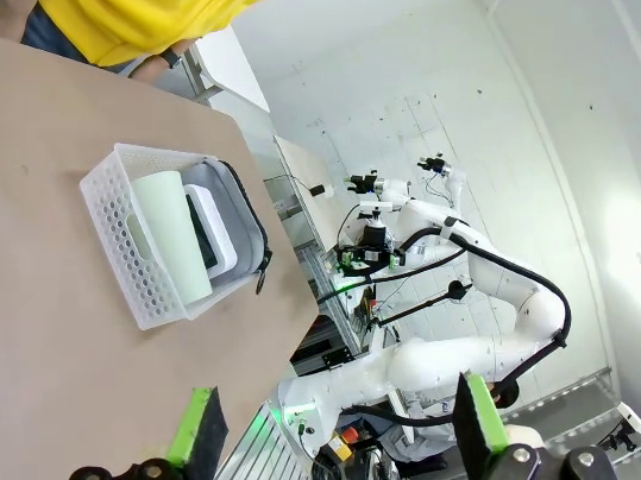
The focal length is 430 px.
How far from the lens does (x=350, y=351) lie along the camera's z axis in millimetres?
2175

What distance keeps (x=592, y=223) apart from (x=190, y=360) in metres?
3.395

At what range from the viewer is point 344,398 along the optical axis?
0.987 metres

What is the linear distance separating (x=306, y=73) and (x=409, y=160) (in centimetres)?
114.3

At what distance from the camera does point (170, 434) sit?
43.3 centimetres

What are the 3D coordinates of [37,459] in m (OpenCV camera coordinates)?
(-0.228, 0.175, 0.262)

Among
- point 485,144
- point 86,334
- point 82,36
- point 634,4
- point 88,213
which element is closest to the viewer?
point 86,334

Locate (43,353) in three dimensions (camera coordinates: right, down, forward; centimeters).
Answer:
(-24.7, 9.9, 32.0)

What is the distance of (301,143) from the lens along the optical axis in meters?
3.598

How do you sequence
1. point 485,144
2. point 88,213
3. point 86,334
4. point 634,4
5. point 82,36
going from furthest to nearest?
point 485,144
point 634,4
point 82,36
point 88,213
point 86,334

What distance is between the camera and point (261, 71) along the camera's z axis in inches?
136.88

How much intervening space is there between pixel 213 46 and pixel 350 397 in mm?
1168

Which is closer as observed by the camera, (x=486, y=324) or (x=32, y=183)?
(x=32, y=183)

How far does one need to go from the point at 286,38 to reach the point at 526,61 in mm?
1864

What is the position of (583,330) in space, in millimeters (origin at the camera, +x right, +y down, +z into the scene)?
(2339, 775, 3280)

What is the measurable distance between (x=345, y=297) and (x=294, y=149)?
0.849m

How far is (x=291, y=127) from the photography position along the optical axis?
3.590 m

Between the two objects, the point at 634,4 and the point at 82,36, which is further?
the point at 634,4

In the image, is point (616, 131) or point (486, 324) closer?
point (616, 131)

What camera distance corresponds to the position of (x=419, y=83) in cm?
331.3

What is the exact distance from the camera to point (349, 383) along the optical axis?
984 millimetres

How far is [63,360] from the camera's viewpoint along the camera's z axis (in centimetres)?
33.9

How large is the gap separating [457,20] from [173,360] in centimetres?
356.9
